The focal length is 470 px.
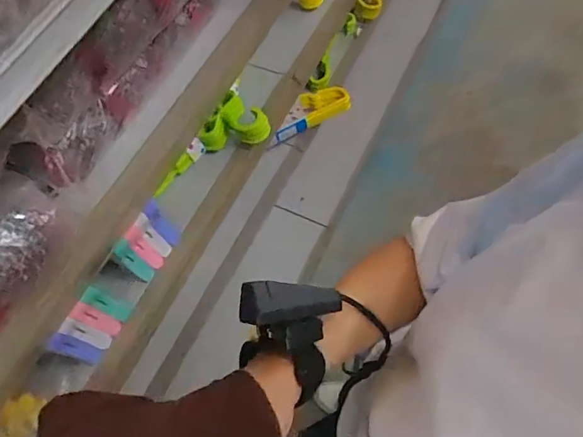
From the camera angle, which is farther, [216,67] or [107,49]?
[216,67]

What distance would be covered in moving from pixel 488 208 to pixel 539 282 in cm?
8.9

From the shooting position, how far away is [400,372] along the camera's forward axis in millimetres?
399

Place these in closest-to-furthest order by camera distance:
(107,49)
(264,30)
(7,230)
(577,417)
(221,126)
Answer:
(577,417) → (7,230) → (107,49) → (264,30) → (221,126)

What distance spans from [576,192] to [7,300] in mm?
504

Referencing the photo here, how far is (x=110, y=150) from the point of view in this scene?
1.947ft

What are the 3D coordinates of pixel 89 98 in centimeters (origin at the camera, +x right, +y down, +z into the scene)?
(-23.0, -13.7, 53.2)

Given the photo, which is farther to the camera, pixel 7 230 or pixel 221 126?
pixel 221 126

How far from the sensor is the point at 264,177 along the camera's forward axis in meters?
1.138

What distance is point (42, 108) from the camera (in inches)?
18.35

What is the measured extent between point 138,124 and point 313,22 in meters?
0.722

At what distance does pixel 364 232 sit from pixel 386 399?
1802 mm

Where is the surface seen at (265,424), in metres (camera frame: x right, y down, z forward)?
(-0.016, 0.127, 0.288)

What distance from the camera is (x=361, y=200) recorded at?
2.128 meters

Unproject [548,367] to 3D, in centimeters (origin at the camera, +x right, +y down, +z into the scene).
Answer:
(12.4, 7.2, 22.4)

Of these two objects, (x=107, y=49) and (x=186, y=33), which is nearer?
(x=107, y=49)

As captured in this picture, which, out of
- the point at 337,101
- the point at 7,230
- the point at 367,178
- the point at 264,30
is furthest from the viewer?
the point at 367,178

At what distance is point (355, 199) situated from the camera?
2.114 metres

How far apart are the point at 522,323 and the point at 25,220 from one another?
45.5cm

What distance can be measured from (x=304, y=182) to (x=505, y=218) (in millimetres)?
1791

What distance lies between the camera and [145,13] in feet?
1.752

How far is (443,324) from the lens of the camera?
1.117 ft

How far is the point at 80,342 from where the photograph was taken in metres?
0.681
